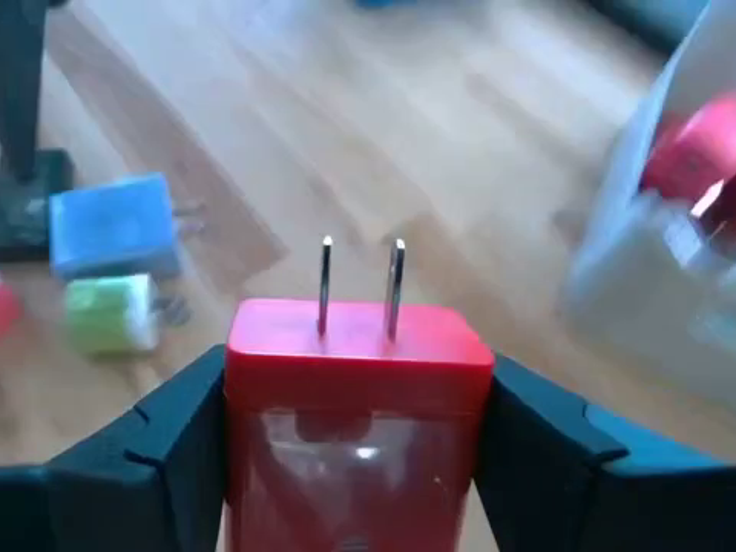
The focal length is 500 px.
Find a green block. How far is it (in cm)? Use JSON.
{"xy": [109, 312], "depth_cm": 21.1}
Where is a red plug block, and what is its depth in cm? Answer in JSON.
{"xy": [361, 402], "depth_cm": 8.2}
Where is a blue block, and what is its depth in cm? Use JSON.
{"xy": [118, 227], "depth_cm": 23.5}
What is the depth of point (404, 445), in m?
0.084
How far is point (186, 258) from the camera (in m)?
0.260
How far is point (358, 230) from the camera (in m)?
0.276
